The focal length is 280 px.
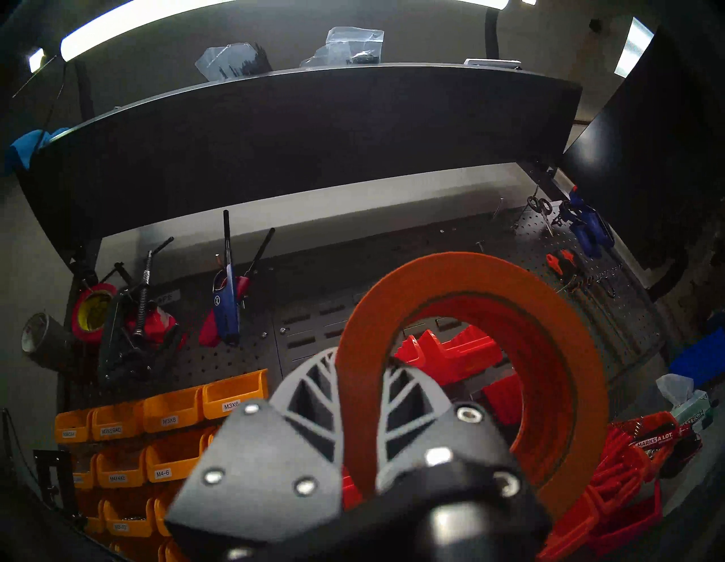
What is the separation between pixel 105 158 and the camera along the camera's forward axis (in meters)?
0.455

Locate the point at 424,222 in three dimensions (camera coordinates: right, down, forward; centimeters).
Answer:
(19.8, -18.5, 85.1)

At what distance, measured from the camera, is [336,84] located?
1.672 feet

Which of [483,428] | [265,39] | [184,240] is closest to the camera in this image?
[483,428]

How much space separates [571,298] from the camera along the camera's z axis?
0.600 metres

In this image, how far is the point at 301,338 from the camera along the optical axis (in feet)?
1.711

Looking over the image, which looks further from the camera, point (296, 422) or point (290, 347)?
point (290, 347)

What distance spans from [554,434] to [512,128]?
2.899ft

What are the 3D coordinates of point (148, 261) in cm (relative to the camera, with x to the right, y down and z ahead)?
(-36.6, -3.6, 43.0)

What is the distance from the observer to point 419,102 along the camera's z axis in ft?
1.958

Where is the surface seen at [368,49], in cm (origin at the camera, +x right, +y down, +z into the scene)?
(1.4, -46.4, 49.1)

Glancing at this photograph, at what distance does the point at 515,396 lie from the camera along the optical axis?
0.396m

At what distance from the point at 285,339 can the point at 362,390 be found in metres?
0.446

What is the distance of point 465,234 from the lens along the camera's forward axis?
0.689 m

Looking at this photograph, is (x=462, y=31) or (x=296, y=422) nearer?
(x=296, y=422)

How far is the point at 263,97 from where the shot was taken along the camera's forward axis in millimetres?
489

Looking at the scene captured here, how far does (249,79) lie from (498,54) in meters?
0.956

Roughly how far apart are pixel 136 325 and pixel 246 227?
500 millimetres

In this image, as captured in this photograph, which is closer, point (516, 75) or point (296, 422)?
point (296, 422)

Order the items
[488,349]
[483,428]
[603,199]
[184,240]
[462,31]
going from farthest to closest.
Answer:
[462,31] > [184,240] > [603,199] > [488,349] > [483,428]

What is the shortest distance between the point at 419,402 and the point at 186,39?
121.2 centimetres

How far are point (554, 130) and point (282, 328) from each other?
99.1cm

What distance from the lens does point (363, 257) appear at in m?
0.631
